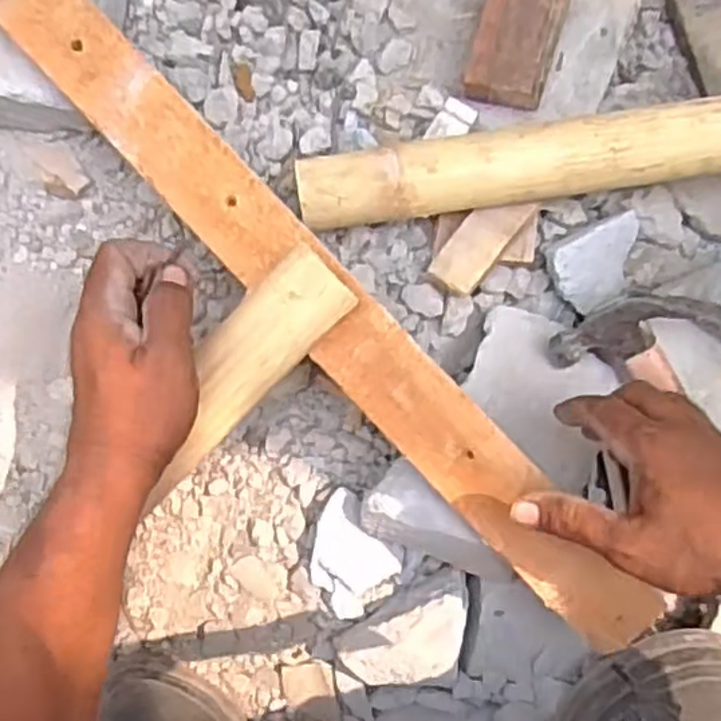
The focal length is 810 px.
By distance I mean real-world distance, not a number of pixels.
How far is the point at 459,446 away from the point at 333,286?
0.425ft

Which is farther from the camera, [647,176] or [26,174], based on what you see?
[26,174]

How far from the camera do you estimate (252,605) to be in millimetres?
640

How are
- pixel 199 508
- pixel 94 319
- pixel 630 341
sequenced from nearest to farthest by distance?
pixel 94 319 < pixel 630 341 < pixel 199 508

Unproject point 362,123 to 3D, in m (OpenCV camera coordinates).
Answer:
(0.000, -0.183, 0.704)

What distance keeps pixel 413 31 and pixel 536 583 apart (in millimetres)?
450

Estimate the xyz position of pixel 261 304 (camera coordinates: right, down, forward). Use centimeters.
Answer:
(-6.2, -3.1, 52.1)

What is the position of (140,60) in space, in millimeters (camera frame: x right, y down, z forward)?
(-148, -192, 581)

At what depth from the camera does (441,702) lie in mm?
619

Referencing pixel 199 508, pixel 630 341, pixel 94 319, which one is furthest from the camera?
pixel 199 508

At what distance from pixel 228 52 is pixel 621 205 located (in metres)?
0.338

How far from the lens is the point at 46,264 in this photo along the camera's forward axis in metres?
0.673

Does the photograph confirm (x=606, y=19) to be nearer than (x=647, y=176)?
No

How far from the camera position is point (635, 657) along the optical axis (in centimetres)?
56.7

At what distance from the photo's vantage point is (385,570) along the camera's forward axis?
630 millimetres

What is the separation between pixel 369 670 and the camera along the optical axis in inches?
23.71

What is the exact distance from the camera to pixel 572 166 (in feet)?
1.980

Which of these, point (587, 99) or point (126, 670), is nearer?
point (126, 670)

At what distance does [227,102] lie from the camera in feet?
2.272

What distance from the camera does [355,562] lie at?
627 mm

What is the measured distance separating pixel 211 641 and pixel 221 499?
4.85 inches

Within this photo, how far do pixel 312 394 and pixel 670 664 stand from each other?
333 mm

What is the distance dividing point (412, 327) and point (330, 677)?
29.3 centimetres
